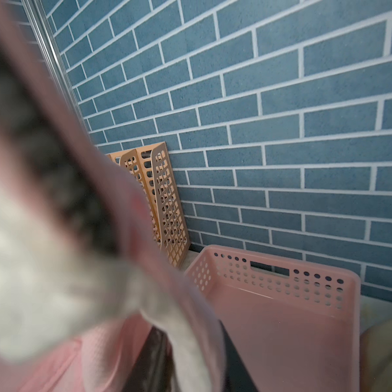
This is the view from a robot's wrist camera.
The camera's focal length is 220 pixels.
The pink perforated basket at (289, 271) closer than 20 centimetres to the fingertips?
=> No
